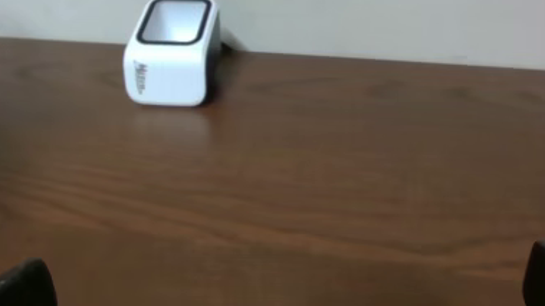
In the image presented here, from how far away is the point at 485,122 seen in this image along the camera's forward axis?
474 millimetres

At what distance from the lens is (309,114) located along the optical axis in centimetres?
49.2

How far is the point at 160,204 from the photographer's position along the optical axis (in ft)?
1.234

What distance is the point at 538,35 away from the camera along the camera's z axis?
553mm

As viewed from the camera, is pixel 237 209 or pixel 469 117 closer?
pixel 237 209

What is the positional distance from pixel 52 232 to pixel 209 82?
9.07 inches

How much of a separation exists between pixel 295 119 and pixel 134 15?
0.307m

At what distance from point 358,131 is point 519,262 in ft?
0.622

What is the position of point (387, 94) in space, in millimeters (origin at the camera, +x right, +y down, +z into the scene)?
(131, -68, 527)

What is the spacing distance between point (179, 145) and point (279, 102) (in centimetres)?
12.8

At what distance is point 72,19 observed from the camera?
65.7 cm

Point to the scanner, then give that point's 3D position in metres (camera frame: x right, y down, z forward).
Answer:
(171,49), at (-0.104, -0.107, 0.477)

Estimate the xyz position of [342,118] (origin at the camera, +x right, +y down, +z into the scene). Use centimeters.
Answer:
(7.3, -3.6, 48.3)

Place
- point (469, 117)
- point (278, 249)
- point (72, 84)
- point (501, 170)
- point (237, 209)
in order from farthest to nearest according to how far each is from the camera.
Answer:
point (72, 84) → point (469, 117) → point (501, 170) → point (237, 209) → point (278, 249)

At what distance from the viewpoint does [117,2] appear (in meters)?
0.630

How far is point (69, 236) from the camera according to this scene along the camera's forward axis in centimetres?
34.9

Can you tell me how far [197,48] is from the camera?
478mm

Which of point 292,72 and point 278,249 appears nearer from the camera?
point 278,249
